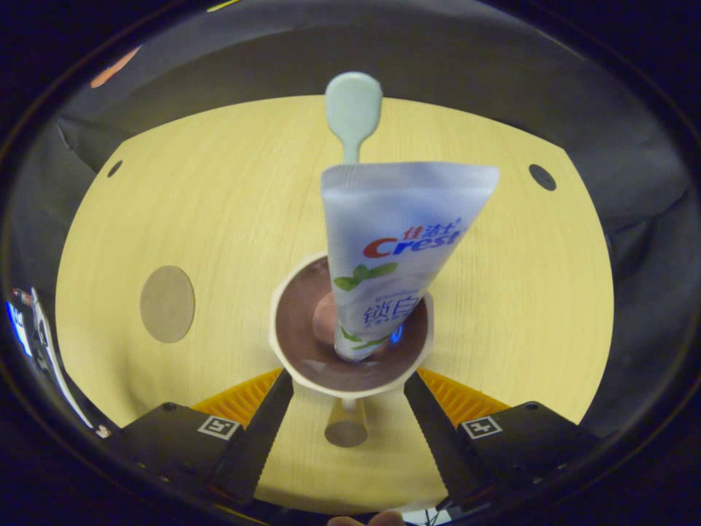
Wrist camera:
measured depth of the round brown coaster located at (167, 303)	0.19 metres.
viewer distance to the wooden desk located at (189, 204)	0.23 metres.
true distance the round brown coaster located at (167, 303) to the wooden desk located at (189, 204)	0.14 metres.
